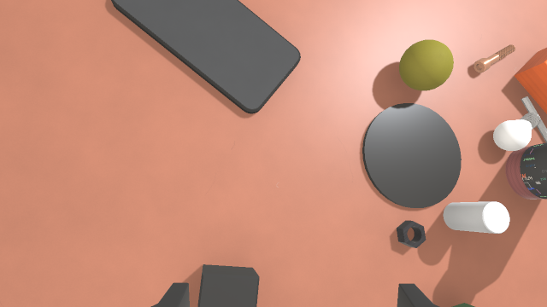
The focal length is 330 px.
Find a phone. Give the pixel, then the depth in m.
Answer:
[219,44], 0.269 m

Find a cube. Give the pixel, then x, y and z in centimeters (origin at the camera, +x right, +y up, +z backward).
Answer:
(228,286), at (-2.9, -8.6, -21.2)

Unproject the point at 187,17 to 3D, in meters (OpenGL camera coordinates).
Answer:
(-0.069, 0.110, -0.267)

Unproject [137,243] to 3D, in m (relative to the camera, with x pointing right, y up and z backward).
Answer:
(-0.099, -0.066, -0.241)

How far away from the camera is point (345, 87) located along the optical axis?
0.293 meters

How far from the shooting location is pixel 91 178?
0.242 metres

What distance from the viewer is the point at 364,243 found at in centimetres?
27.3

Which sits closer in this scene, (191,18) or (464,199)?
(191,18)

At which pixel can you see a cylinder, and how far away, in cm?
(477, 217), 25.3 cm

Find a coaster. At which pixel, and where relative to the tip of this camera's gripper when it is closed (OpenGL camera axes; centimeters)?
(411, 155), offset (11.1, 6.8, -12.8)

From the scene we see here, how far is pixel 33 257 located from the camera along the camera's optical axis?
0.227m

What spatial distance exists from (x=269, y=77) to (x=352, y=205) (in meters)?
0.126

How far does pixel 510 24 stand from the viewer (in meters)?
0.339

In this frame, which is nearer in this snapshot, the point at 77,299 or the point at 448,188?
the point at 77,299

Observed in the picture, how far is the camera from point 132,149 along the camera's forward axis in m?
0.251

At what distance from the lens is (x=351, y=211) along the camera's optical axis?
275 millimetres

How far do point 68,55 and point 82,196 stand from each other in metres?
0.108

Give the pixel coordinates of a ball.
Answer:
[426, 65]

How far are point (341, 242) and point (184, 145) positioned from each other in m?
0.148

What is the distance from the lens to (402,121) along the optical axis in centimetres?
29.3

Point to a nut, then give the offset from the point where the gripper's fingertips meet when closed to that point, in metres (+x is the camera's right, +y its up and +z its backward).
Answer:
[417, 232], offset (0.111, 0.004, -0.116)

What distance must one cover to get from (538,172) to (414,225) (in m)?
0.116

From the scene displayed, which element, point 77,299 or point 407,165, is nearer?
point 77,299
